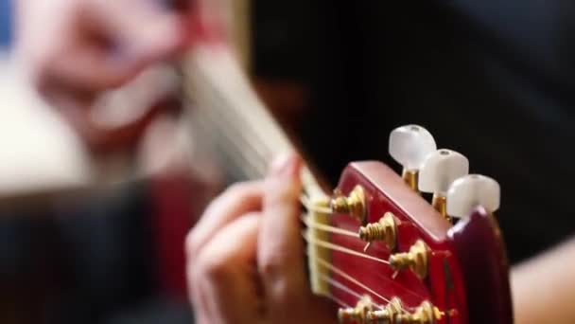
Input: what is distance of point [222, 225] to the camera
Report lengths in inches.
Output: 27.8
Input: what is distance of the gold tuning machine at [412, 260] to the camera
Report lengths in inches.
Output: 20.2
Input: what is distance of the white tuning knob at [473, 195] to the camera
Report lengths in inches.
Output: 18.8
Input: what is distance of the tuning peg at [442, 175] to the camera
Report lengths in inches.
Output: 20.1
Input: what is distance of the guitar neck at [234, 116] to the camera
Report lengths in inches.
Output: 38.7
